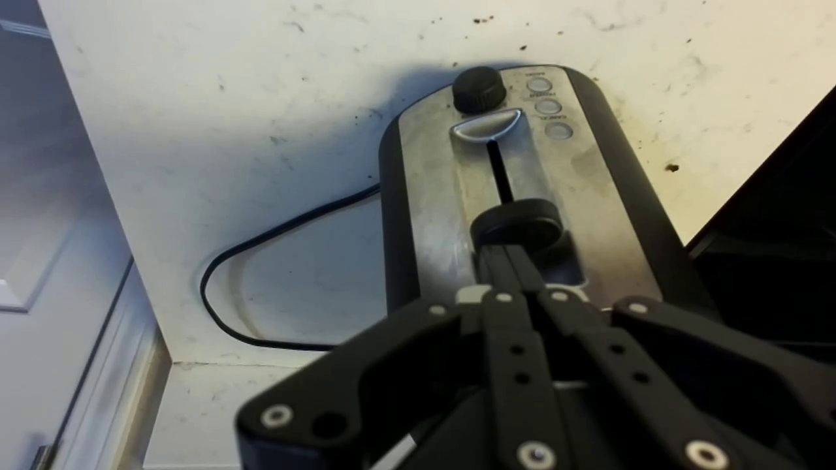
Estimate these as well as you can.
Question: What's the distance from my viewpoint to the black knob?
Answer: approximately 9.8 inches

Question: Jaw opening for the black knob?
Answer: approximately 1.1 inches

